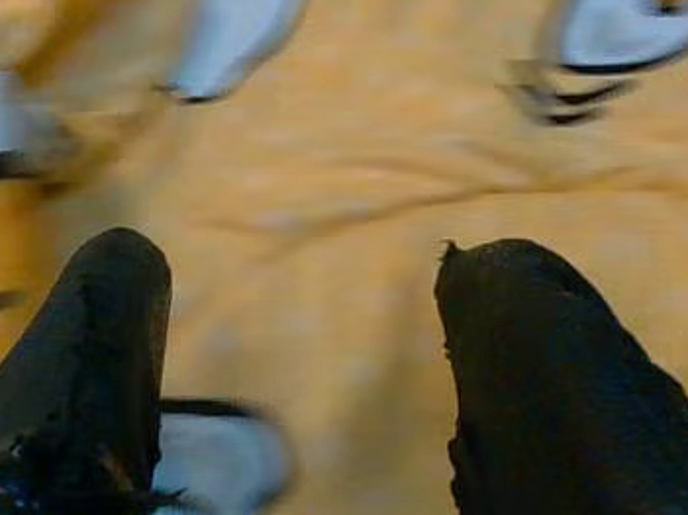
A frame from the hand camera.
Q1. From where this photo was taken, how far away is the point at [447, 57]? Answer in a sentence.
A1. Along the camera's viewing axis, the point at [447, 57] is 0.35 metres out.

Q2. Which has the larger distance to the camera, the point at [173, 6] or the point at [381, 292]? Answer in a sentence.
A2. In terms of distance to the camera, between the point at [173, 6] and the point at [381, 292] the larger belongs to the point at [173, 6].

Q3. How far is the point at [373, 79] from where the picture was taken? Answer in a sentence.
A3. The depth of the point at [373, 79] is 0.35 metres.

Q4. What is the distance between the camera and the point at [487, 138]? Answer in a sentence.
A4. From the lens, the point at [487, 138] is about 0.32 metres away.

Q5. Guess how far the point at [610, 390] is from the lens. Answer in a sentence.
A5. From the viewpoint of this photo, the point at [610, 390] is 0.07 metres away.

